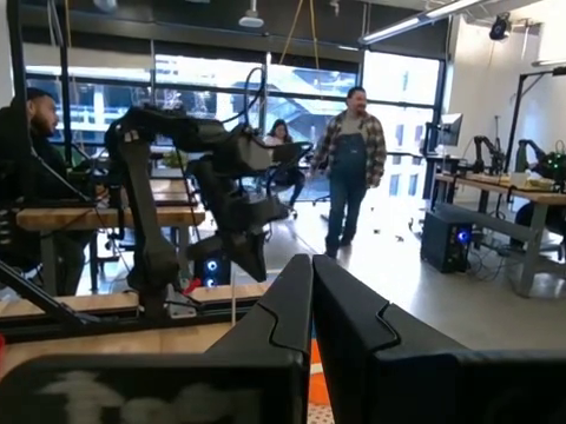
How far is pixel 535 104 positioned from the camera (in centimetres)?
454.8

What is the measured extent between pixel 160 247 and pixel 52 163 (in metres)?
1.379

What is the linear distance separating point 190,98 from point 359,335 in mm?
4846

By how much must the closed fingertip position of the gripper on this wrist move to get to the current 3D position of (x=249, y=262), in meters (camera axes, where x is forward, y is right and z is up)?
(0.485, -0.062, -0.059)

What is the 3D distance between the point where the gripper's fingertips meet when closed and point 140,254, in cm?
68.9

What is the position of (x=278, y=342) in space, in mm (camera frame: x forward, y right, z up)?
(62, -1, -21)

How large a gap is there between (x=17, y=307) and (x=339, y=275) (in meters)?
0.908

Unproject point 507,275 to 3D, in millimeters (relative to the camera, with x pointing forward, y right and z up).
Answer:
(3502, 2061, -577)

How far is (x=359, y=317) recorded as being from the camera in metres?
0.072

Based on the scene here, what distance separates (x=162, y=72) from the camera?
4441mm

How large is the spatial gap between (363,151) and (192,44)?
244.0 cm

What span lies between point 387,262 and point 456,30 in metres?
3.274

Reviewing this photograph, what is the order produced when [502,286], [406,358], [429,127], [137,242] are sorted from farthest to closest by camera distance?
[429,127] → [502,286] → [137,242] → [406,358]

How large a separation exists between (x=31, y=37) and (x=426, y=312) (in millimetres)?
4400

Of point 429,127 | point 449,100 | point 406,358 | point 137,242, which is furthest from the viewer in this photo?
point 449,100

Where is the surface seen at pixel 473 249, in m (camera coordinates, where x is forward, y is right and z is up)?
(3.698, 1.841, -0.357)

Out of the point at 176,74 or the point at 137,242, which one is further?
the point at 176,74

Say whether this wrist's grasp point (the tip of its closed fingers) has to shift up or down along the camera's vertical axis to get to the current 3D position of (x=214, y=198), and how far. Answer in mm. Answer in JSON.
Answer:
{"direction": "up", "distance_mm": 39}

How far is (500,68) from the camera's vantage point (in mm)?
4973

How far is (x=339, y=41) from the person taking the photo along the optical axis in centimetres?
484.6

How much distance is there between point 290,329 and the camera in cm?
6.6

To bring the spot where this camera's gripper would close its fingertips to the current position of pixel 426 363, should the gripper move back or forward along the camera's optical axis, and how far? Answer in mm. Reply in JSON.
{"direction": "back", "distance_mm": 62}

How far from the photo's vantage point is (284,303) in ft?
0.250

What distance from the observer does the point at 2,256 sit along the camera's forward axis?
66.15 inches

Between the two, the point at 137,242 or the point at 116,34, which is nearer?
the point at 137,242

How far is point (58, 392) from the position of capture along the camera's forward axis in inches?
1.35

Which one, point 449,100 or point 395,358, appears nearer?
point 395,358
